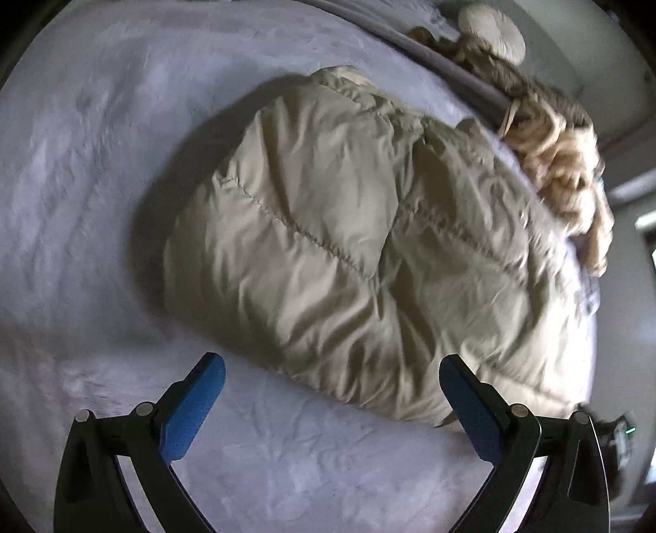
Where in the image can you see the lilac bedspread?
(79,204)

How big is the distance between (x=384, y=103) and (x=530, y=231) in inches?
6.31

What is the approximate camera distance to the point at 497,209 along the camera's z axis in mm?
157

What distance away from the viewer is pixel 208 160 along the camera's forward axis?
15.6 cm

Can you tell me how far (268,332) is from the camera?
115mm

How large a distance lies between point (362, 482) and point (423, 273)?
0.152 m

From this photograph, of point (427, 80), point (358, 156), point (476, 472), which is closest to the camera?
point (358, 156)

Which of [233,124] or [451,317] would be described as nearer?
[451,317]

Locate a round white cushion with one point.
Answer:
(494,37)

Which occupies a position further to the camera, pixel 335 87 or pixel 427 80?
pixel 427 80

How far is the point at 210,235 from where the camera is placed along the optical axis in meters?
0.119

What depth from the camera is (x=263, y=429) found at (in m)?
0.125

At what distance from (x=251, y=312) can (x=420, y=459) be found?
0.597ft

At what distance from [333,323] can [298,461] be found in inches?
3.75

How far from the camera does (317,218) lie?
0.137 meters

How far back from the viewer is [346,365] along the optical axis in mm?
121

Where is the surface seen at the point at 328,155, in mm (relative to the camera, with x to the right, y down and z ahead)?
(0, -67, 146)

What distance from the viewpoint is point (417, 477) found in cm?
15.0

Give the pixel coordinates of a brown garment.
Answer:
(519, 81)

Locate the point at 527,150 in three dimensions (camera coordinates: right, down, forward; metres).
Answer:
(0.423, -0.256, 0.382)

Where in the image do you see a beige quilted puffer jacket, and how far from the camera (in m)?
[361,246], 0.143 m
